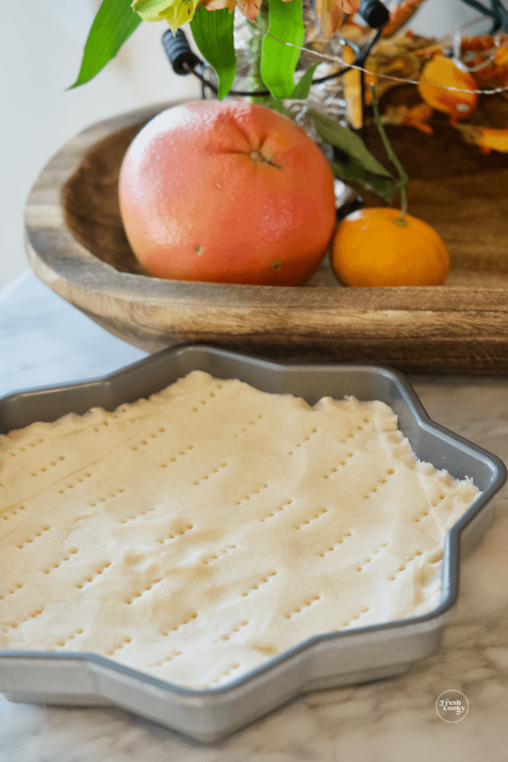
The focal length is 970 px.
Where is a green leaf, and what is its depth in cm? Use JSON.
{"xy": [216, 44], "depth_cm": 54.3}
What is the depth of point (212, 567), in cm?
45.3
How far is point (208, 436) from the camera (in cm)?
52.7
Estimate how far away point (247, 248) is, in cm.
55.6
